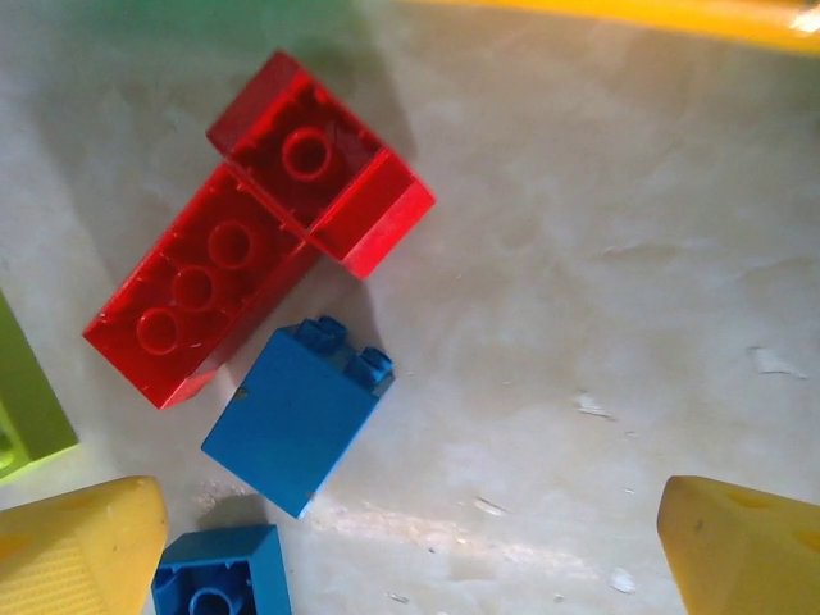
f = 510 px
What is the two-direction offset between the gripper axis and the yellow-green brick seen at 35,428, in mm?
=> The gripper should go 117 mm to the left and 27 mm down.
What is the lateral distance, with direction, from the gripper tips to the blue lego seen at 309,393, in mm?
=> Estimate: 26 mm to the left.
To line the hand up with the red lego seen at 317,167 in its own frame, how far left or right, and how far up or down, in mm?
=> The alignment correction needed for the red lego seen at 317,167 in the gripper frame is 26 mm to the left and 49 mm up.
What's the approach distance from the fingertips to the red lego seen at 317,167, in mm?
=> 71 mm from the fingertips.
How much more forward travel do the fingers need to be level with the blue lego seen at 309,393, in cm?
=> Estimated 3.6 cm.
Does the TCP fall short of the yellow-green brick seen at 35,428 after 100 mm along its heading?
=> no
